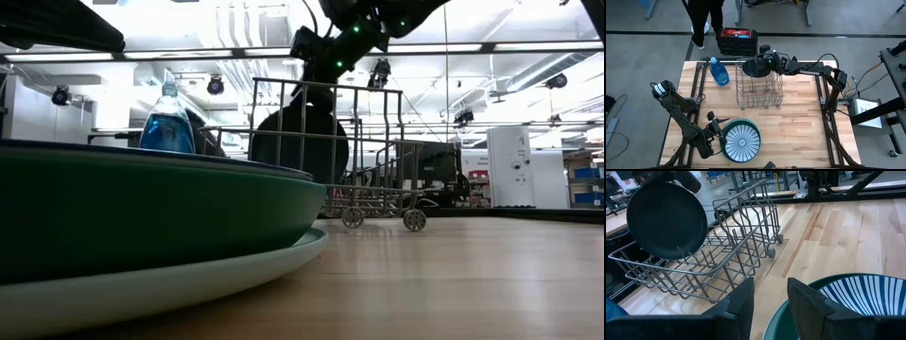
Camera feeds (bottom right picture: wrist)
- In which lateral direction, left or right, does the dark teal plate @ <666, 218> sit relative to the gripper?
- Left
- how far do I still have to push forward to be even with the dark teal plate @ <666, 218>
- Roughly 0.278 meters
